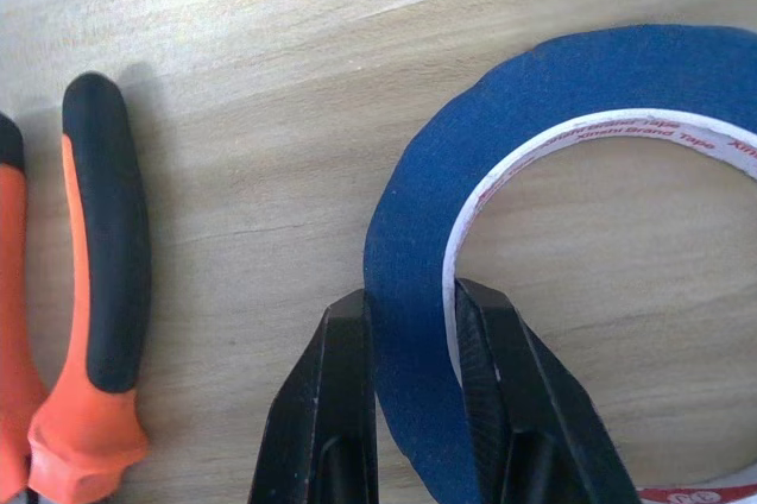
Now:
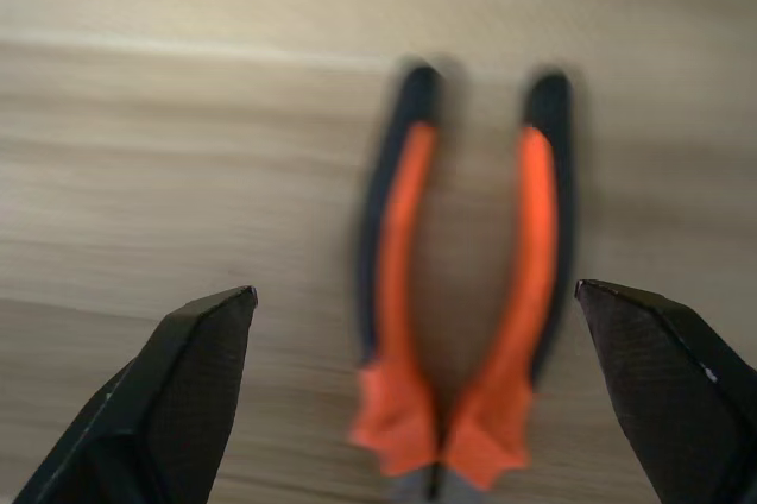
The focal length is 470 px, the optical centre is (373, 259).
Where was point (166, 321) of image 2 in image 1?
on the gripper
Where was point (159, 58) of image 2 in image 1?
out of view
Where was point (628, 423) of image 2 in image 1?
on the gripper
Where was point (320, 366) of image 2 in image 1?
out of view
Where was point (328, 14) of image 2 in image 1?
out of view
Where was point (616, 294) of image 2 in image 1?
on the gripper
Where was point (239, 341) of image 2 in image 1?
on the gripper
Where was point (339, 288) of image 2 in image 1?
out of view
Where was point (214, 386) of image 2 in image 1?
on the gripper
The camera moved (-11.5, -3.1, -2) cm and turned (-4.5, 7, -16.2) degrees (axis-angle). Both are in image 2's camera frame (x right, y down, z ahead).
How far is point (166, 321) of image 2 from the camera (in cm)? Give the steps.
Same point in image 1: it moves with the camera, so can't triangulate
Depth by eye ≈ 7.7 cm
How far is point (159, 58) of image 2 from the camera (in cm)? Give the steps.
Same point in image 1: out of view, so can't triangulate
Depth by eye ≈ 14.4 cm
